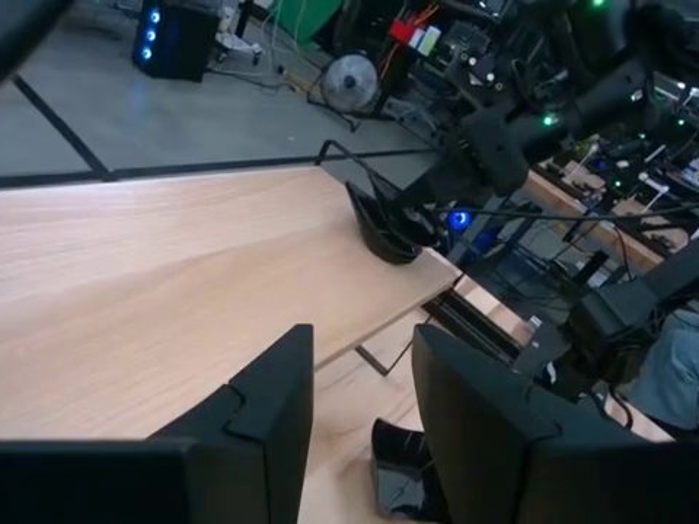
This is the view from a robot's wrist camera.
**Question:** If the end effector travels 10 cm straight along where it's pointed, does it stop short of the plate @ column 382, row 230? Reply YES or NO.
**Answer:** YES

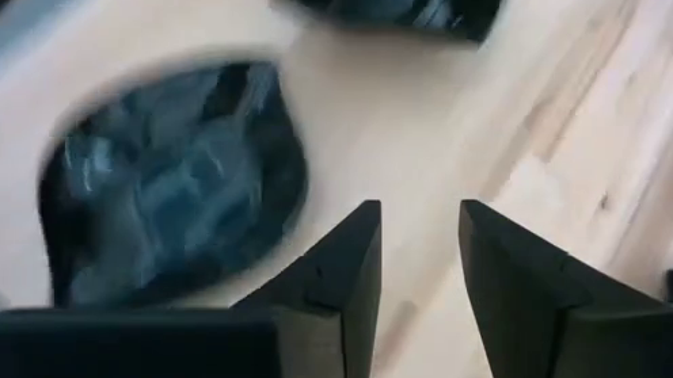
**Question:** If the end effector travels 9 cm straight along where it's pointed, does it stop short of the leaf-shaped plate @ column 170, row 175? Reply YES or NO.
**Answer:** NO

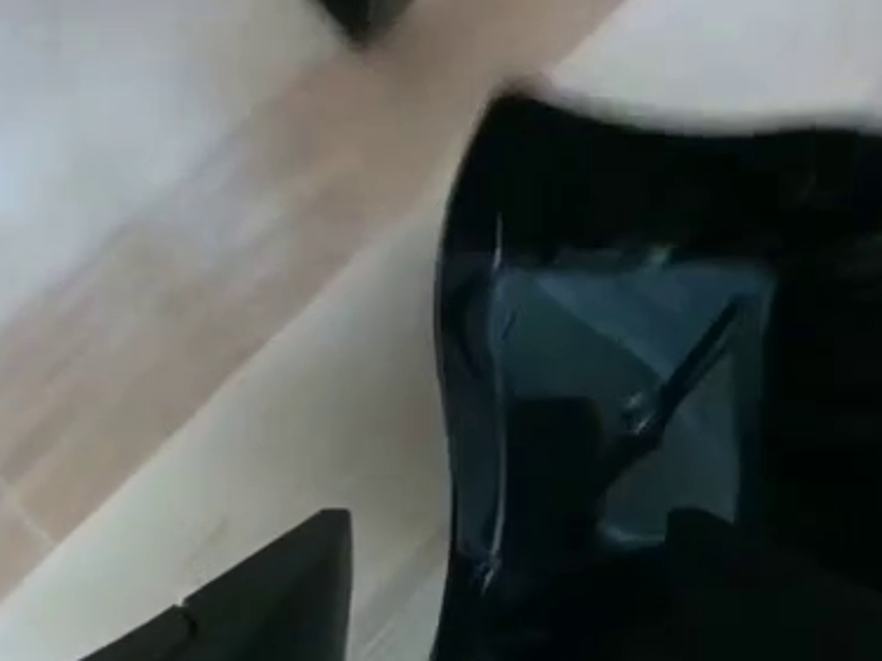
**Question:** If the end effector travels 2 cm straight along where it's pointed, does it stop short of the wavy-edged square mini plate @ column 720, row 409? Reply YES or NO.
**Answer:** NO

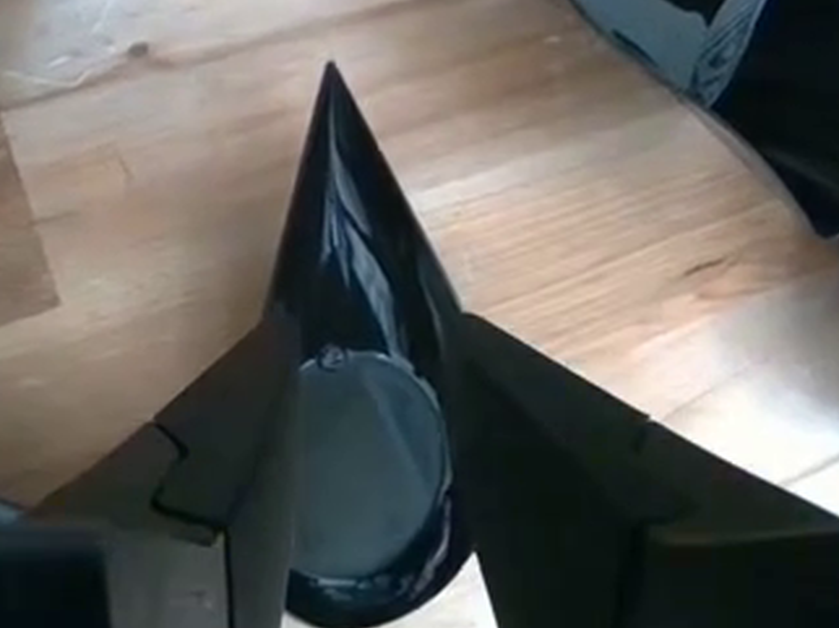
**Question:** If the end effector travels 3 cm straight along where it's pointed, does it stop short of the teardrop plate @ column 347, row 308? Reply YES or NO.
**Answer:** NO

